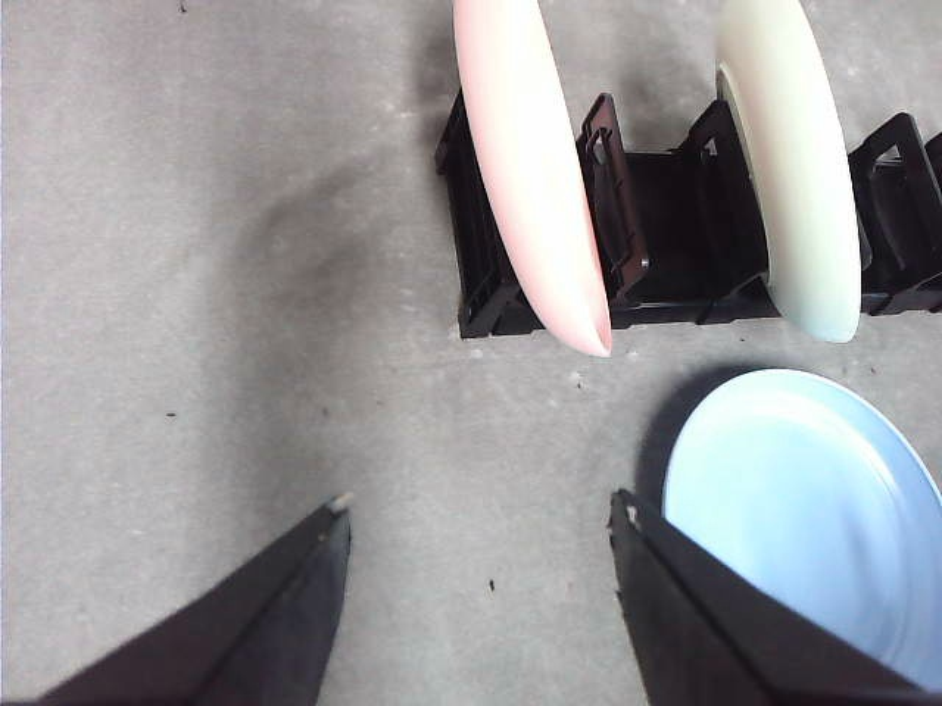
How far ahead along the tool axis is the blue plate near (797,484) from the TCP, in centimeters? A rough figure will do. 25 centimetres.
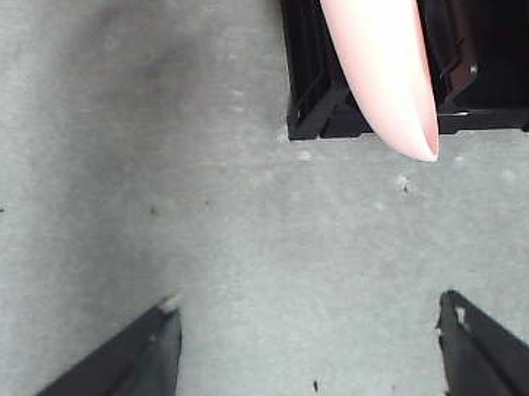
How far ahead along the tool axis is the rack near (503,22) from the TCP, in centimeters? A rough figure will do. 33 centimetres.
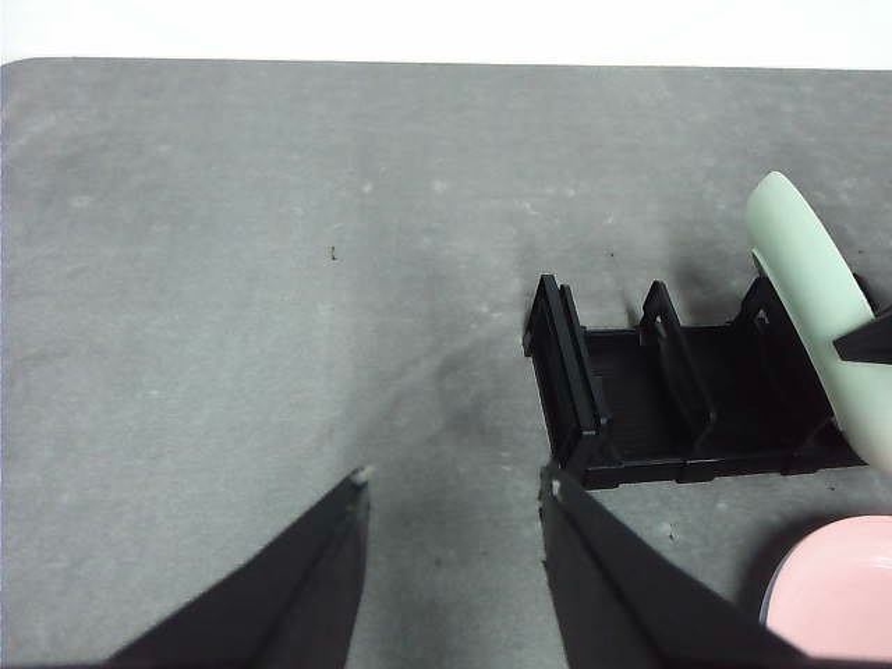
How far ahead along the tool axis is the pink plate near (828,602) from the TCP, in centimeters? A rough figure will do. 19 centimetres.
